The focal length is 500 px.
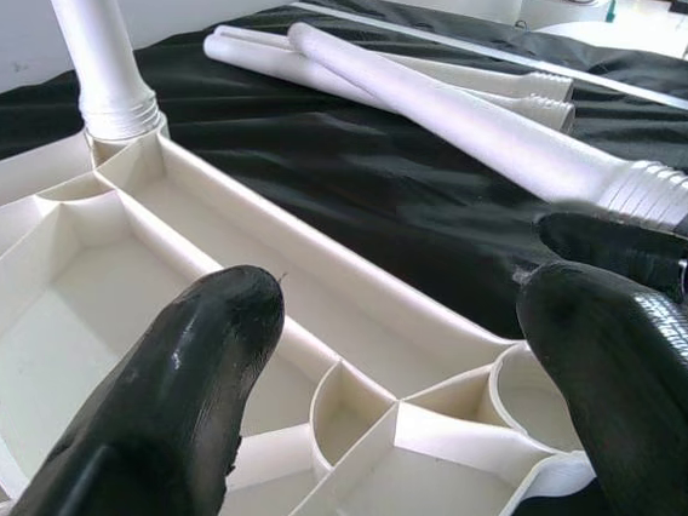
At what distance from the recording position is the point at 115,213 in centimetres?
27.8

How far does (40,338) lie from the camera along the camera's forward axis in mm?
233

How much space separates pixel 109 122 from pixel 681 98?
535mm

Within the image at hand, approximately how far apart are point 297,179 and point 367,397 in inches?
7.45

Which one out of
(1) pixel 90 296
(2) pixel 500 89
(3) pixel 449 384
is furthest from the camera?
(2) pixel 500 89

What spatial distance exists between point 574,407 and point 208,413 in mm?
59

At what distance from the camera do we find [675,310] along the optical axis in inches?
2.64

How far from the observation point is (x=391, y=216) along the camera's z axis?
31.5cm

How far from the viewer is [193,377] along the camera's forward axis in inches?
2.52

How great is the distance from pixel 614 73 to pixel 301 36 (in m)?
0.358

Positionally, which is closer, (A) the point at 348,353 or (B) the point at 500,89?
(A) the point at 348,353

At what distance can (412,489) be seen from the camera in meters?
0.173

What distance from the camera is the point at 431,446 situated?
181 mm

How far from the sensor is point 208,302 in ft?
0.253

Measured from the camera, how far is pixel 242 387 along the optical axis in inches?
3.21

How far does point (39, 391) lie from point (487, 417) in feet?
0.606

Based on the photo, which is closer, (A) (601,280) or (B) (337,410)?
(A) (601,280)

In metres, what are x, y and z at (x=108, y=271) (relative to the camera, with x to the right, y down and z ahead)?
(-0.125, 0.007, 0.265)

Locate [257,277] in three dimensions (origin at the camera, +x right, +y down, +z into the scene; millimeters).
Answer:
(-16, 4, 94)

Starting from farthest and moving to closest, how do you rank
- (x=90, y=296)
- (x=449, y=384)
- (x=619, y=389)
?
(x=90, y=296)
(x=449, y=384)
(x=619, y=389)

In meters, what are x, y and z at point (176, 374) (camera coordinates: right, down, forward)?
(-0.021, 0.015, 0.063)

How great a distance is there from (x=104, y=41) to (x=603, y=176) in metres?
0.285

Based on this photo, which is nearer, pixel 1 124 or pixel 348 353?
pixel 348 353
